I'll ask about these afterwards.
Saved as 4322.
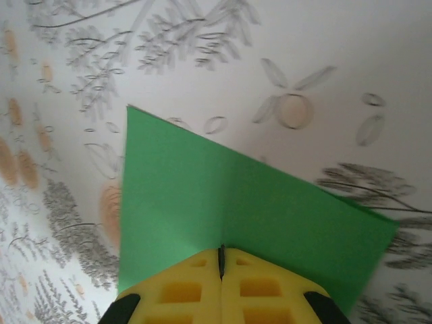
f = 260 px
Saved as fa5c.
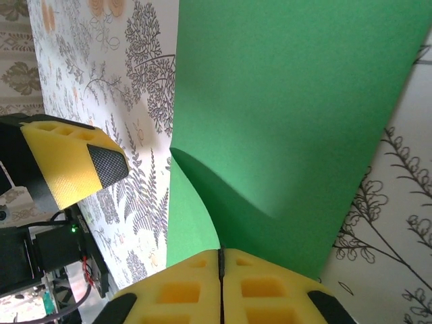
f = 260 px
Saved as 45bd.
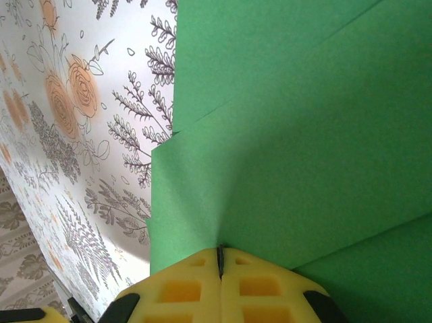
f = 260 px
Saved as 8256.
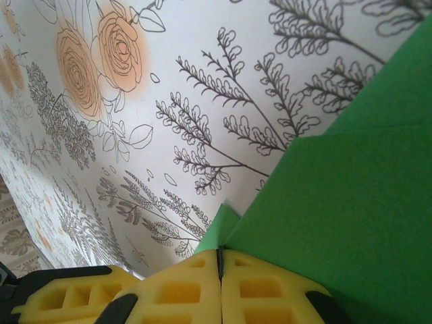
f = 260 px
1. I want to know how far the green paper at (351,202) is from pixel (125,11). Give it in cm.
I get 8.4cm.
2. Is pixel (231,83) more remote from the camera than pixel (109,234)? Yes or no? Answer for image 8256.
No.
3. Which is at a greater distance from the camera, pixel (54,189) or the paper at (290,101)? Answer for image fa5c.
Pixel (54,189), it's more distant.
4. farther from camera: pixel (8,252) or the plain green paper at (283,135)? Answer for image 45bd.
Pixel (8,252) is further.
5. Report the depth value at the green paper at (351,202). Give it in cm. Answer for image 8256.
Somewhere near 5.3cm.
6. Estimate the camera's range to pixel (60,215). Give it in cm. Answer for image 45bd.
28.1cm, roughly.
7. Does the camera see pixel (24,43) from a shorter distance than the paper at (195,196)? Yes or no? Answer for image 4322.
No.
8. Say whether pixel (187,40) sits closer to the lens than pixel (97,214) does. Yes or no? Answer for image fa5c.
Yes.
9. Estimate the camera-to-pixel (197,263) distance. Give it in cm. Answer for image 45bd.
Approximately 7.9cm.
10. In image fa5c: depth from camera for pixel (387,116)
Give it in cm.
It's 6.3cm away.
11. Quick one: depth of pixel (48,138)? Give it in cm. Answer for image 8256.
Around 18.9cm.
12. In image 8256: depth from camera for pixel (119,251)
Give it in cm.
Maybe 17.7cm.
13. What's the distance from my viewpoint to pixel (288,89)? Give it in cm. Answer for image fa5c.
It's 8.3cm away.
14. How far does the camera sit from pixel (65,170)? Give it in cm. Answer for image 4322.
15.0cm.
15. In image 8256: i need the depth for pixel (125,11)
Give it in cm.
Looks like 8.2cm.
